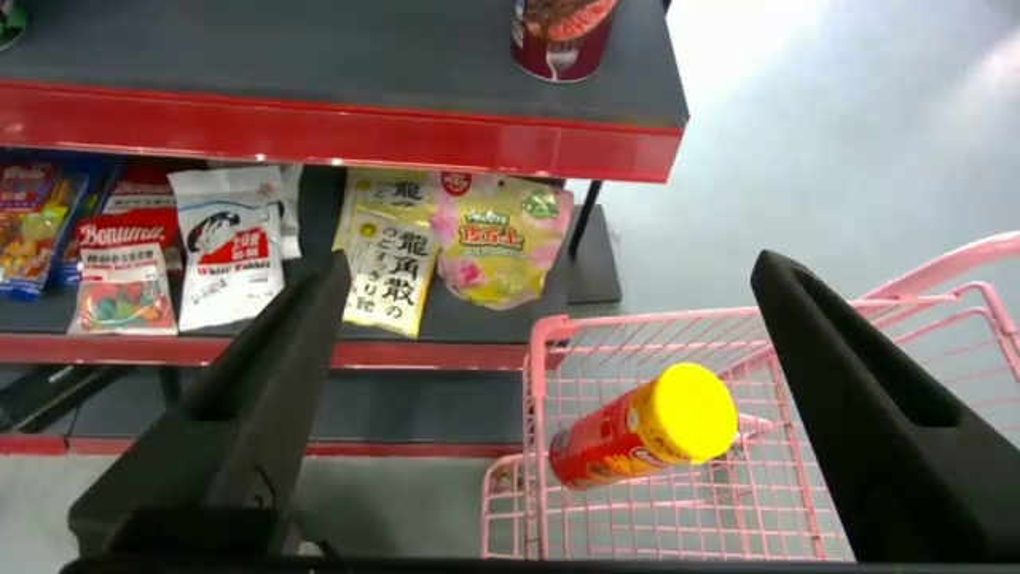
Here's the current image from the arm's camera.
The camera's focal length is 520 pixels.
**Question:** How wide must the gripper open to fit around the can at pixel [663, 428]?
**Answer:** About 5.9 centimetres.

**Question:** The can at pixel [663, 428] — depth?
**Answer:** About 36.4 centimetres.

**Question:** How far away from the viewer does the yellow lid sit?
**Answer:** About 37.6 centimetres.

